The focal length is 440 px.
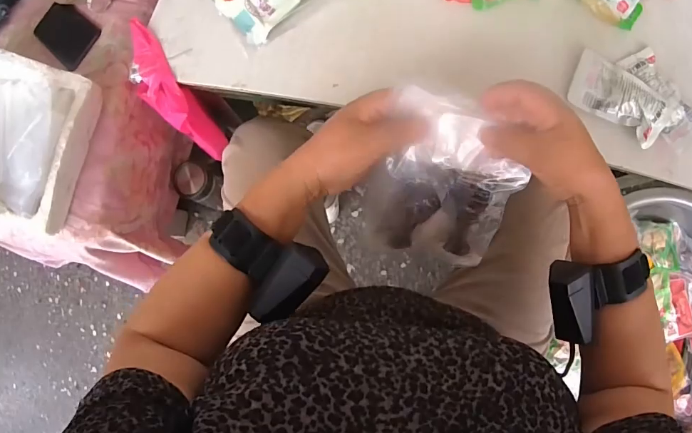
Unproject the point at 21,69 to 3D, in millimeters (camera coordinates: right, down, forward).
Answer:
(-466, -198, 462)

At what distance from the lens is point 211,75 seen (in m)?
0.477

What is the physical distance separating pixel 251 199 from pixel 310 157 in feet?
0.184

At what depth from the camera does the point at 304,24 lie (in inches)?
18.66

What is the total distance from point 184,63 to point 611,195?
1.566ft

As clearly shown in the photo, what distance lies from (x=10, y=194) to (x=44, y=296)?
0.639 meters

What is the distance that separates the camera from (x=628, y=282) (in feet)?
0.933

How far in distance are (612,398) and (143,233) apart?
0.647m

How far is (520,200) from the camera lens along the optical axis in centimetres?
48.3

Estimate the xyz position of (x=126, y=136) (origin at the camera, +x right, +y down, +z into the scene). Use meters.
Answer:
(-0.324, -0.113, 0.575)

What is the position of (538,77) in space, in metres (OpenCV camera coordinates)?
(0.221, -0.163, 0.454)

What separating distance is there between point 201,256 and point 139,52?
1.078 feet

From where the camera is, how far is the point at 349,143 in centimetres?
32.8

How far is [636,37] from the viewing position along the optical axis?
0.455 meters

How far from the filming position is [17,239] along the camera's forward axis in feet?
1.781

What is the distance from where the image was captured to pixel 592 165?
0.906ft

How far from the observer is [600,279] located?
294mm

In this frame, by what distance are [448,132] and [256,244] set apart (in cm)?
16.9
